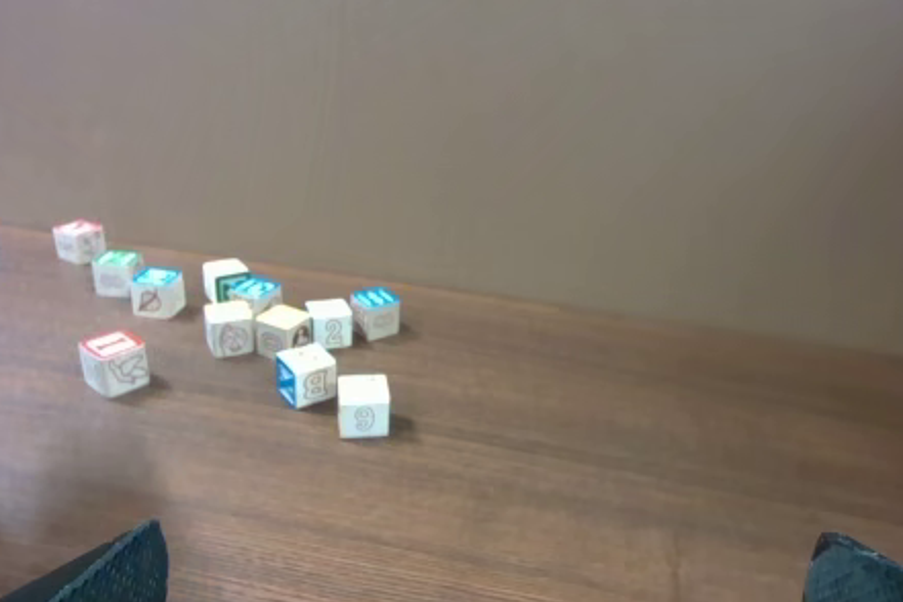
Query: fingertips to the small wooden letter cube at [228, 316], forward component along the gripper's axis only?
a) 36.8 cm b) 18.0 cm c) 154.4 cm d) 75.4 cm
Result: a)
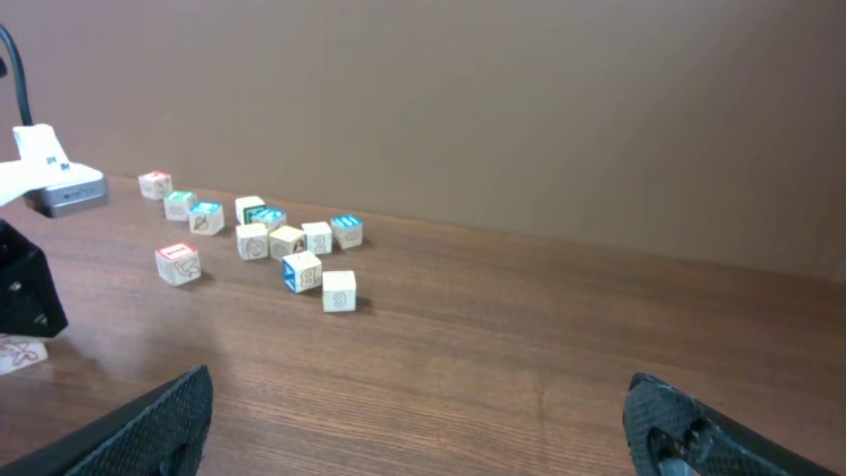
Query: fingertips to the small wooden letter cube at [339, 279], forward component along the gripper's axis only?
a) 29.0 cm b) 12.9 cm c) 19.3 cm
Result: a)
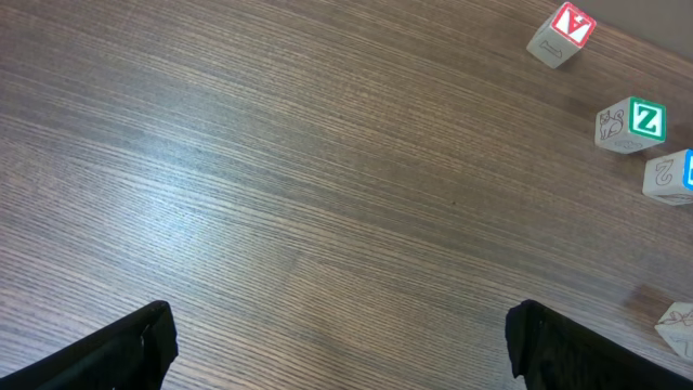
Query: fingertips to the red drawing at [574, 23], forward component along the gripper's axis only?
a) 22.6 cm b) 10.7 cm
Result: a)
